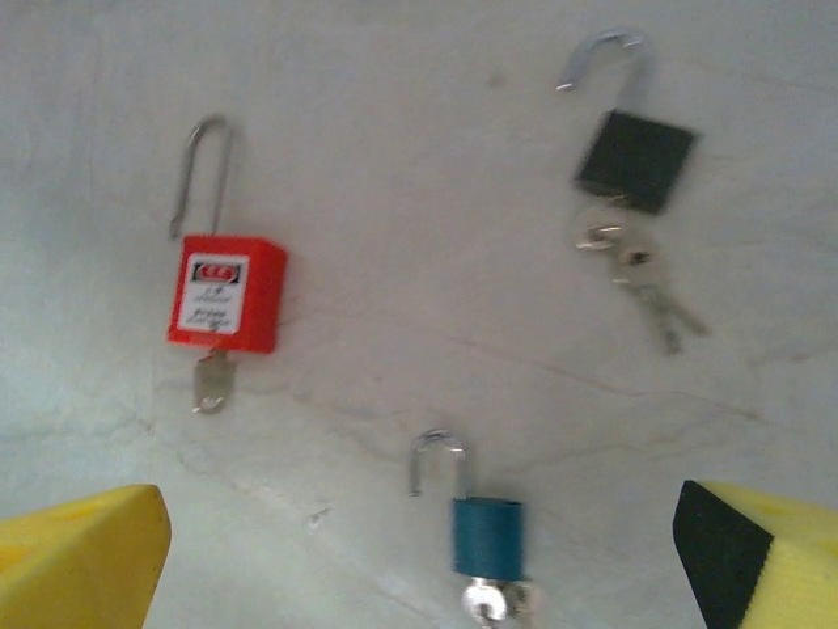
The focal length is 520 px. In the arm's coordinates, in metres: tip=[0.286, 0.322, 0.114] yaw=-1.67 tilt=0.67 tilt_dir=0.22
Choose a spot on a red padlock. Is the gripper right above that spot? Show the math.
Red padlock: at (225, 295)
Going straight down, the gripper lands at: (485, 456)
Gap right in the picture ≈ -0.096 m
Gap up in the picture ≈ 0.061 m
Picture right, in the arm's axes = (cos(yaw), sin(yaw)) = (cos(-1.67), sin(-1.67)) = (-0.099, -0.995)
Picture up, in the arm's axes = (-sin(yaw), cos(yaw)) = (0.995, -0.099)
Move = gap right × picture right + gap up × picture up = -0.096 × (-0.099, -0.995) + 0.061 × (0.995, -0.099) = (0.070, 0.089) m
Goal = tip + move = (0.286, 0.322) + (0.070, 0.089) = (0.356, 0.411) m
Distance to move = √(0.070² + 0.089²) = 0.113 m
Lined up (within 0.02 m)? 0.113 ≥ 0.02, so no
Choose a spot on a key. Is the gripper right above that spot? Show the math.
Key: at (212, 383)
Going straight down, the gripper lands at: (485, 456)
Gap right in the picture ≈ -0.114 m
Gap up in the picture ≈ 0.028 m
Picture right, in the arm's axes = (cos(yaw), sin(yaw)) = (cos(-1.67), sin(-1.67)) = (-0.099, -0.995)
Picture up, in the arm's axes = (-sin(yaw), cos(yaw)) = (0.995, -0.099)
Move = gap right × picture right + gap up × picture up = -0.114 × (-0.099, -0.995) + 0.028 × (0.995, -0.099) = (0.039, 0.111) m
Goal = tip + move = (0.286, 0.322) + (0.039, 0.111) = (0.325, 0.433) m
Distance to move = √(0.039² + 0.111²) = 0.118 m
Lined up (within 0.02 m)? 0.118 ≥ 0.02, so no
